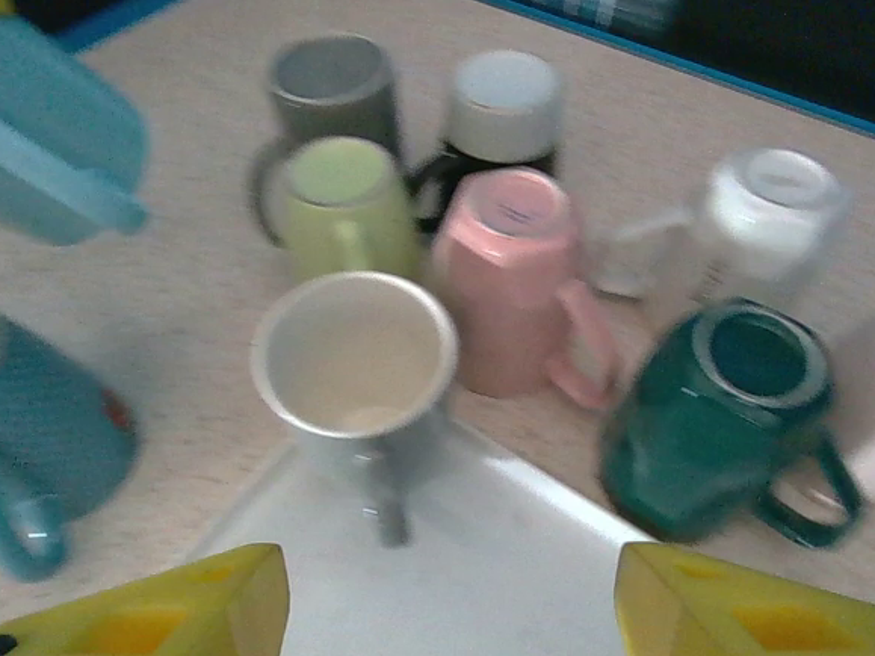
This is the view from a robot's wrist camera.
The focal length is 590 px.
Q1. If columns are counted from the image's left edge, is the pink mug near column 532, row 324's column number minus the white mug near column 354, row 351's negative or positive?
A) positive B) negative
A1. A)

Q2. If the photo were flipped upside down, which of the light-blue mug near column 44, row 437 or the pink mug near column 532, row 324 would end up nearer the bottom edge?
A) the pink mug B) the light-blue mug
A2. A)

